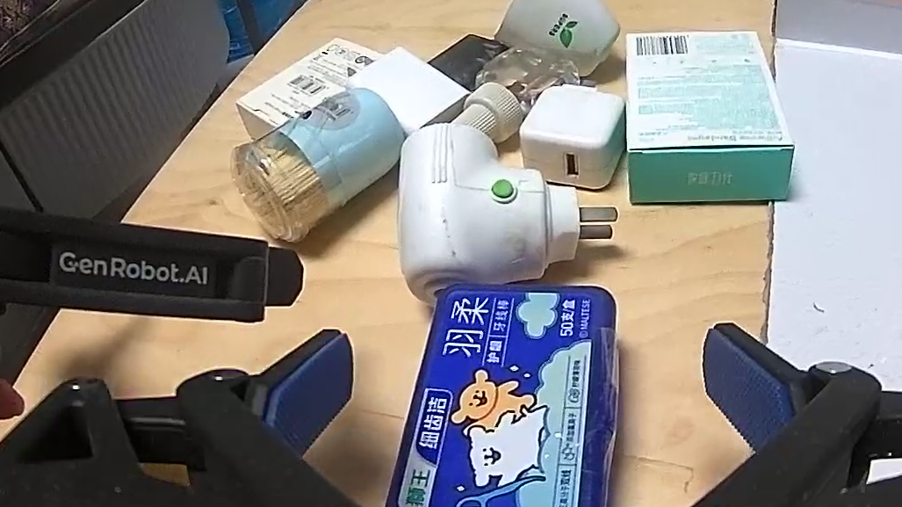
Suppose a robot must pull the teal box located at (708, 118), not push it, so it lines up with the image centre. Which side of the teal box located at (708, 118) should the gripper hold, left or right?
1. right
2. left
2
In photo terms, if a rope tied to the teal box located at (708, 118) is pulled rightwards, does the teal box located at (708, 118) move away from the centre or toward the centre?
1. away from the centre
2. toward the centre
1
